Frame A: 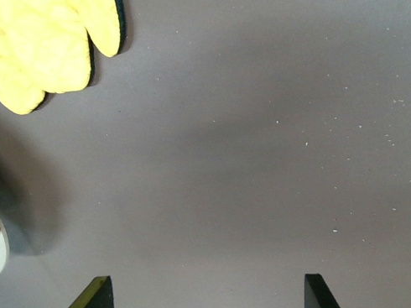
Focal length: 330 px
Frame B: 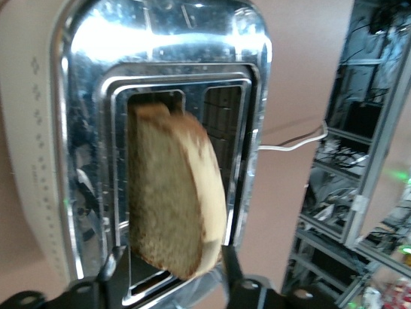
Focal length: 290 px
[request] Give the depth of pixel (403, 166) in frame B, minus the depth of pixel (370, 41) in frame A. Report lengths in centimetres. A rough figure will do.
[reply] 117 cm.
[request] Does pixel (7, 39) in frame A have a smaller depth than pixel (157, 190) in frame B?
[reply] Nope.
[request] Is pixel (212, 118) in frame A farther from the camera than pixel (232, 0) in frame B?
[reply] Yep.
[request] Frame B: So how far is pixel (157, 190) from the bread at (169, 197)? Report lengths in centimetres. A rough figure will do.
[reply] 1 cm.
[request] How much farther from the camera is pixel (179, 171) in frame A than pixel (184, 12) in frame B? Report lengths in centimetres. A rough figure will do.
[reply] 30 cm.
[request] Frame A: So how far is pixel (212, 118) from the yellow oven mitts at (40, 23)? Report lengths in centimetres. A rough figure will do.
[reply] 24 cm.
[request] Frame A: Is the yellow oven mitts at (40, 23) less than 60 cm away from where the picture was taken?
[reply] Yep.
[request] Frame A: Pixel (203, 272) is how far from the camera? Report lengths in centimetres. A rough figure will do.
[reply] 50 cm.
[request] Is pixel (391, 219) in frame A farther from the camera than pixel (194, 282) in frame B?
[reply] Yep.
